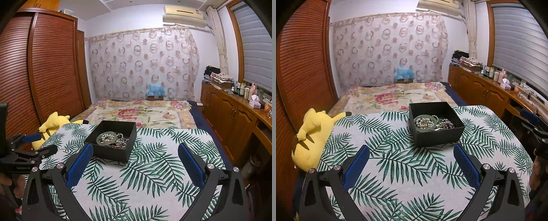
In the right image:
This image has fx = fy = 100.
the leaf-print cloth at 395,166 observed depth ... 8 inches.
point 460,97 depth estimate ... 47 inches.
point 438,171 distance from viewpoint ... 8 inches.
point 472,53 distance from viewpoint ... 61 inches.
